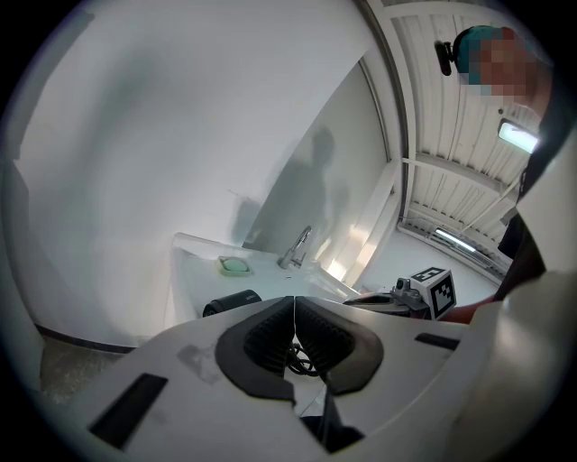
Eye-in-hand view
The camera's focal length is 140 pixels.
measured distance the hair dryer @ [229, 303] to the spot at [383, 162]: 232.8 centimetres.
the spot at [381, 263] camera depth: 372.7 centimetres.
depth reading for the spot at [383, 162]: 163.2 centimetres.
the spot at [404, 155] compared to the hair dryer @ [229, 303], nearer: The hair dryer @ [229, 303].
